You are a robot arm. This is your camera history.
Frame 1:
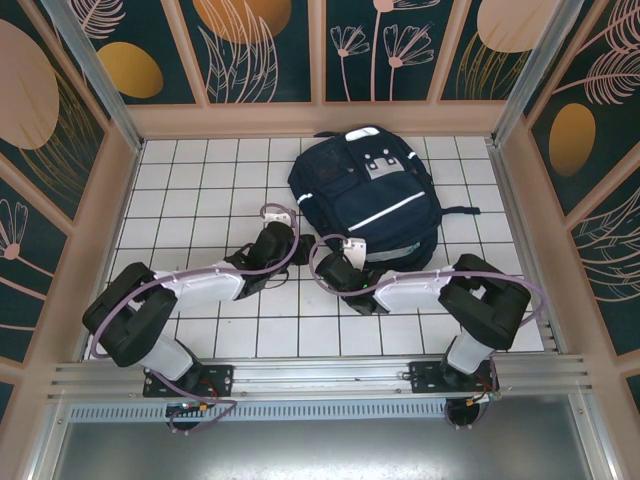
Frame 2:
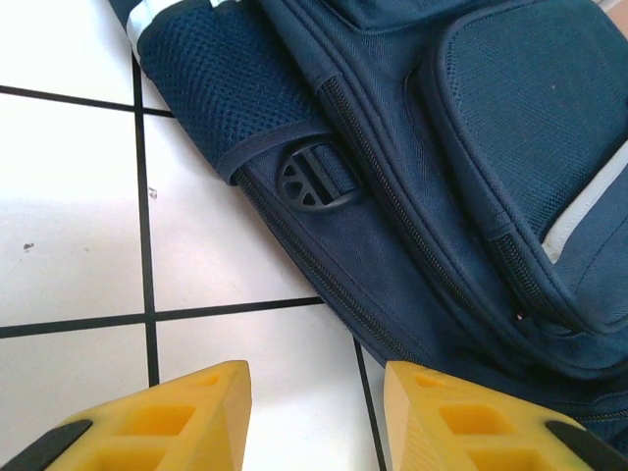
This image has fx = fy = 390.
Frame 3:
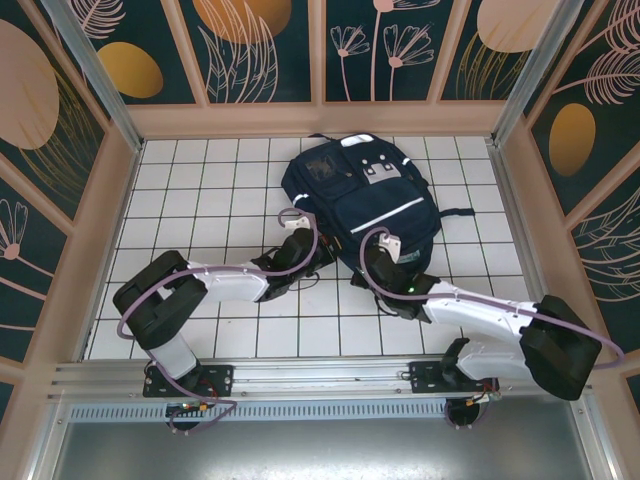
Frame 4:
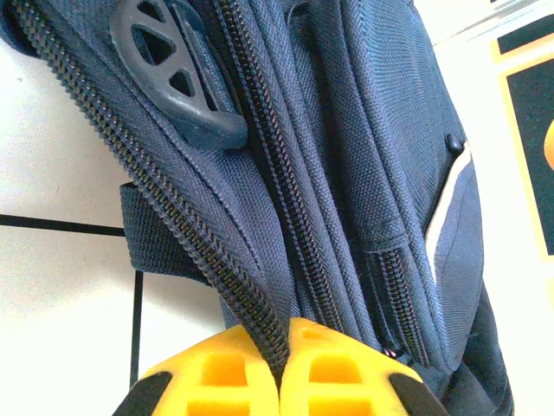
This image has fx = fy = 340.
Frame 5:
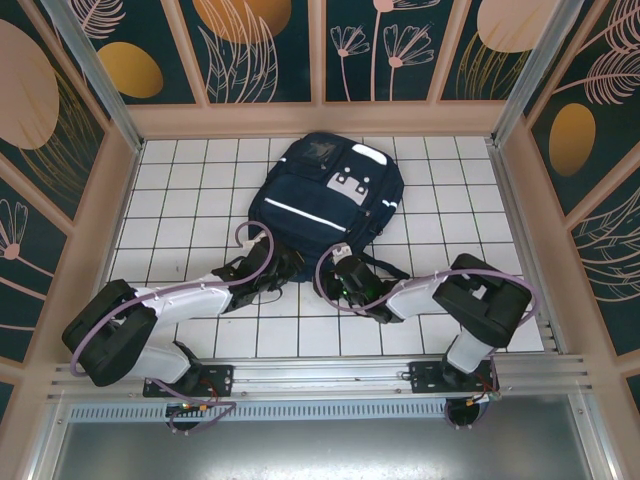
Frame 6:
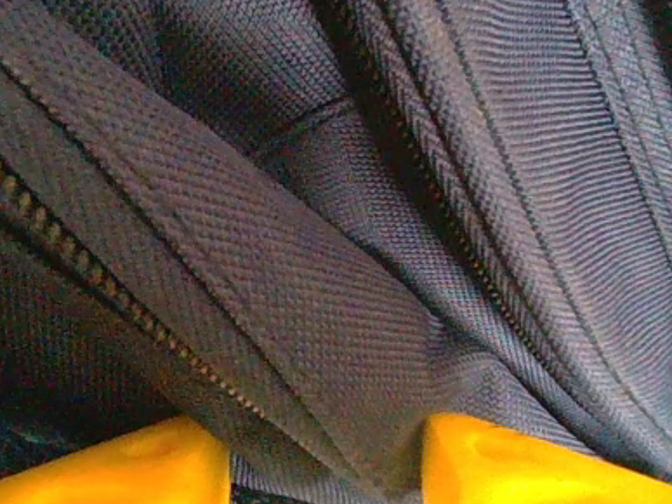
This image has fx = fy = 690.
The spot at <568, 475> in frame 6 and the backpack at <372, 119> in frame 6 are 4.7 centimeters apart.
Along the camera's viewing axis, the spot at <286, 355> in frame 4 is 7.0 centimeters out.
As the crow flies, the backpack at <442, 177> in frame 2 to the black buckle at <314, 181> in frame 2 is 5.2 centimeters.
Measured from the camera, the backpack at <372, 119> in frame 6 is 8.7 centimeters away.
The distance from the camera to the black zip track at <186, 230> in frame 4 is 6.7 centimeters.
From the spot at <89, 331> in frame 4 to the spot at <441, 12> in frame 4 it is 70.4 centimeters.
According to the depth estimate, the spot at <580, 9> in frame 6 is 9.4 centimeters from the camera.
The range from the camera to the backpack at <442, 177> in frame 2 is 15.7 centimeters.
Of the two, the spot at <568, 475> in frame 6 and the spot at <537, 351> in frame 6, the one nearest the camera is the spot at <568, 475> in frame 6.
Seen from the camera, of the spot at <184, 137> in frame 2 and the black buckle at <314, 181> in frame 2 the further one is the spot at <184, 137> in frame 2.
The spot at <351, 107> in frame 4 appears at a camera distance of 9.8 centimeters.
